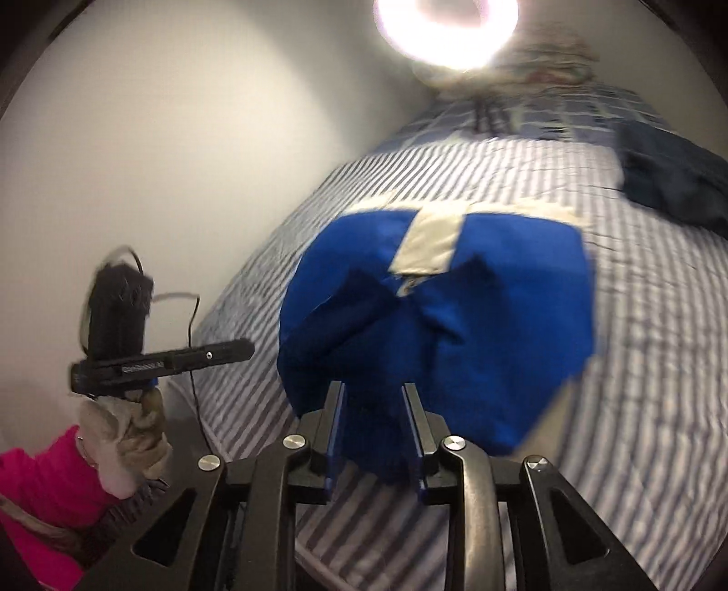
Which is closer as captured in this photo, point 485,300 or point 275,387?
point 485,300

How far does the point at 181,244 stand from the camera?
0.537 m

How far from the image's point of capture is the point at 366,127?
80.3 centimetres

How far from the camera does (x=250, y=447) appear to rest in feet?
0.900

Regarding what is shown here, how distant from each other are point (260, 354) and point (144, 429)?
21.0cm

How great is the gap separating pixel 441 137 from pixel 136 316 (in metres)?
0.780

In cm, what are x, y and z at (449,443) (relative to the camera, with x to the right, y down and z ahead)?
(2.6, 4.1, 7.4)

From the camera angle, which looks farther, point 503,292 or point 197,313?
point 197,313

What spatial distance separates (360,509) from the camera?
189mm

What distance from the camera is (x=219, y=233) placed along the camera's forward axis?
59.5 cm

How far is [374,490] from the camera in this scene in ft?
0.648

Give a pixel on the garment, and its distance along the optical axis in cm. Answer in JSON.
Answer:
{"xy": [455, 328], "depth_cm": 18.9}

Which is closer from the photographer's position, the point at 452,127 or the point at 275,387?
the point at 275,387

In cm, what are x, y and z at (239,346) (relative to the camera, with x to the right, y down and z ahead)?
(-11.5, 3.7, 24.6)

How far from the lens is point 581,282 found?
165mm

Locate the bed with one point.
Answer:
[637,363]

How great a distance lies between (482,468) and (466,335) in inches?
5.09

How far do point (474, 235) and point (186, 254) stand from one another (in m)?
0.601

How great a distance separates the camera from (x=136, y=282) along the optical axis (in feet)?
0.669
